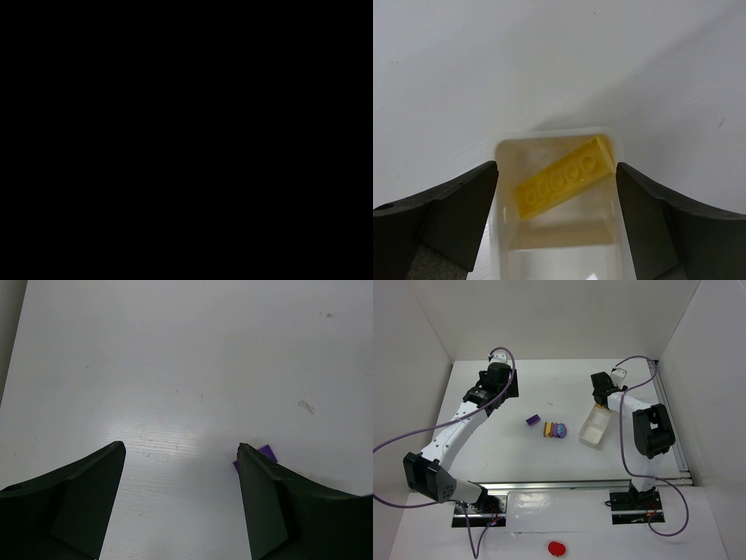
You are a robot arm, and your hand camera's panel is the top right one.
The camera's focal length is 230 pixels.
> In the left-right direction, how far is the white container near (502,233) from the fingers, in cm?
Left: 4.1 cm
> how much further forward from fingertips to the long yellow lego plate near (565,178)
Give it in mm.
Around 8 mm
